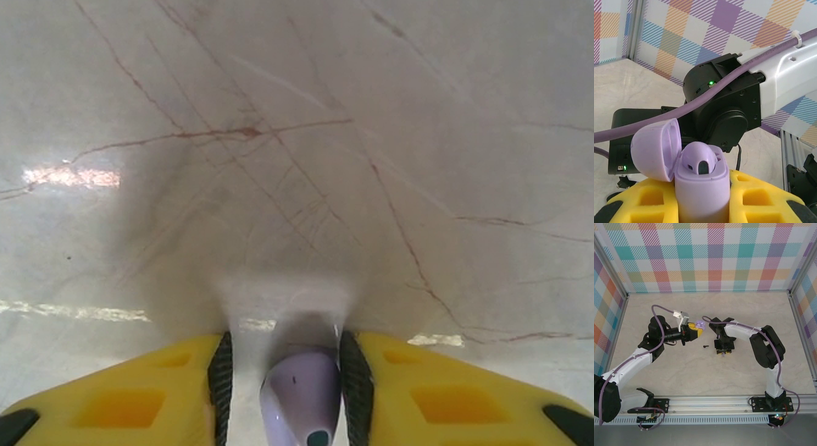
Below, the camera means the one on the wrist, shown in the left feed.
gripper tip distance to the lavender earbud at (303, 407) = 1 cm
